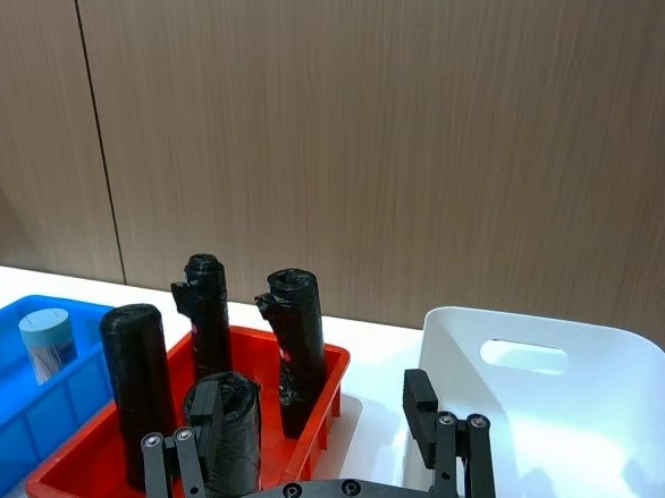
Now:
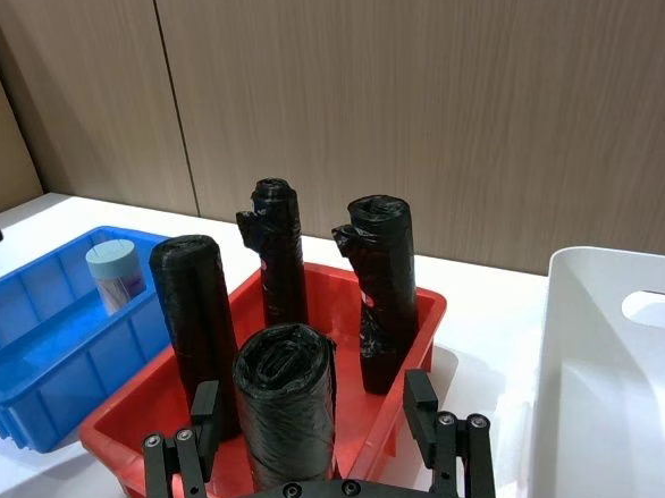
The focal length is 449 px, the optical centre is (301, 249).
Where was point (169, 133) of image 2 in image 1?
[99, 206]
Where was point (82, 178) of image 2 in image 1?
[1, 247]
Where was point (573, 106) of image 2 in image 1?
[441, 196]
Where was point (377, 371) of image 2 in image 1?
[293, 417]
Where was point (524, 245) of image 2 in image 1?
[414, 306]
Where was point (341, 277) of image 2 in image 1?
[262, 337]
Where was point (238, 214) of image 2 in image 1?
[173, 285]
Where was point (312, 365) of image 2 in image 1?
[243, 402]
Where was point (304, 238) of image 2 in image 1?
[230, 304]
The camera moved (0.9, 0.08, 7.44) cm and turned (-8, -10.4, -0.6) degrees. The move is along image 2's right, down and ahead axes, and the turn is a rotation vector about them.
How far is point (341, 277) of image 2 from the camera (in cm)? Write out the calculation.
In image 1: (262, 337)
Lens distortion: small
With the camera's turn undone = (262, 337) rotated by (8, 10.4, 0.6) degrees = (343, 273)
Parallax in y = 273 - 277 = -4 px, too small to triangulate
Estimated depth ≈ 41.6 cm
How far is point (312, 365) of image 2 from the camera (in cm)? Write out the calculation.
In image 1: (243, 402)
Lens distortion: small
With the camera's turn undone = (243, 402) rotated by (8, 10.4, 0.6) degrees = (324, 334)
Parallax in y = 334 - 365 = -31 px
Pixels from centre = 334 - 249 = 85 px
Depth = (focal length · move down - pixels from centre · move ahead) / parallax = (449 · 0.08 - 85 · 7.44) / (-31) = (35.92 - 632.4) / (-31) = -596.48 / (-31) = 19.2 cm
